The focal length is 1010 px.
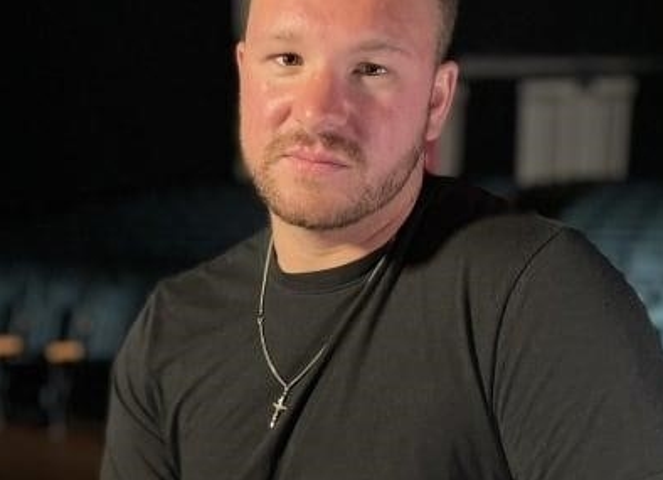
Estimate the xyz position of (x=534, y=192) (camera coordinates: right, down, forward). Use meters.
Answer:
(1.94, -0.44, 9.89)

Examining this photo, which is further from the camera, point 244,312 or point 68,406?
point 68,406

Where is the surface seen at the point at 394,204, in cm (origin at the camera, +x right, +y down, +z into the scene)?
(6, -3, 99)

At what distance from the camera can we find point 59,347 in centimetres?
442

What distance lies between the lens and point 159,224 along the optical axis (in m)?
8.48

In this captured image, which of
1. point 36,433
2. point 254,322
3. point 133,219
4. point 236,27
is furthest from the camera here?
point 236,27

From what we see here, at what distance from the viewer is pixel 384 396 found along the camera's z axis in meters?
0.93

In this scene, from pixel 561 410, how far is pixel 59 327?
410 centimetres

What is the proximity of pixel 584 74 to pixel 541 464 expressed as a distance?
10.6 m

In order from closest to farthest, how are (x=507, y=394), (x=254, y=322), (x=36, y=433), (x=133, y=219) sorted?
(x=507, y=394) < (x=254, y=322) < (x=36, y=433) < (x=133, y=219)

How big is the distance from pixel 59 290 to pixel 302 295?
13.2 ft

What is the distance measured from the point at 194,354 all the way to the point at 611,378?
17.0 inches

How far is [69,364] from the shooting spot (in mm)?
4574

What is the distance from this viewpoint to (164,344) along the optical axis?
1069 millimetres

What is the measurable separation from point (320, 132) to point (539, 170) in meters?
12.1

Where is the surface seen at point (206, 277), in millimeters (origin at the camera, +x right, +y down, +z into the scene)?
(-140, 42, 1121)

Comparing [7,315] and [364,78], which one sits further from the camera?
[7,315]

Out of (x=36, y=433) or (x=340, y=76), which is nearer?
(x=340, y=76)

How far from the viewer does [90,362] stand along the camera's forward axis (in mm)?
4516

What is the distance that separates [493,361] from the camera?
2.94 ft

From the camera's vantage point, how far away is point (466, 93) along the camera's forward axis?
12.4 meters

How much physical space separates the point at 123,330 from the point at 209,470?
359 cm

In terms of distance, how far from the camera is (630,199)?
879 centimetres
